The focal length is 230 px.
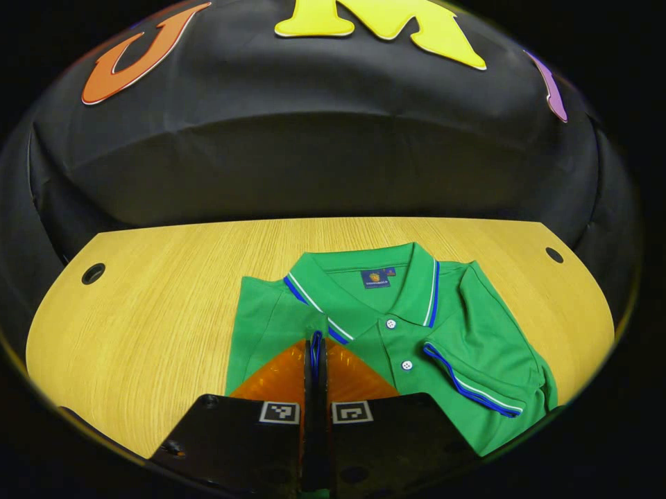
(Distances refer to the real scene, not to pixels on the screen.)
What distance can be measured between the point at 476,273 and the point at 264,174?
12.17 inches

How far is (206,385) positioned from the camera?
0.117 meters

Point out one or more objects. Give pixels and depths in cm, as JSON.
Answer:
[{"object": "green polo shirt", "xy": [391, 322], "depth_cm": 17.7}, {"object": "wooden table", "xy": [152, 319], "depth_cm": 16.0}]

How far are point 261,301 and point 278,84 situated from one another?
0.286 meters

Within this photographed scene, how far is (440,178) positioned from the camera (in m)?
0.309

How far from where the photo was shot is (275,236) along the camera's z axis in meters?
0.297

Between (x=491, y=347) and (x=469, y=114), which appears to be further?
(x=469, y=114)

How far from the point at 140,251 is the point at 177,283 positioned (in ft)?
0.463

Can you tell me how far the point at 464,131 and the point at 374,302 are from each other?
0.312 metres

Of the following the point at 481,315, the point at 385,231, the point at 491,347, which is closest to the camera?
the point at 491,347

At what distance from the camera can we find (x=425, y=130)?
25.1 centimetres

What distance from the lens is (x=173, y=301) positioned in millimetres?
185

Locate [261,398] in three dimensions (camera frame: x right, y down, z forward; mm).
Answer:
(-29, 73, 71)

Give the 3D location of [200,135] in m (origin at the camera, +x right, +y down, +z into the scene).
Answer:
(-0.177, -0.179, 0.226)

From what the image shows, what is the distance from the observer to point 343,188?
12.34 inches

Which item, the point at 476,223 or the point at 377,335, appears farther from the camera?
the point at 476,223

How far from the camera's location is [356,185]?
312 millimetres

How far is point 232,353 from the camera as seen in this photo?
0.475ft
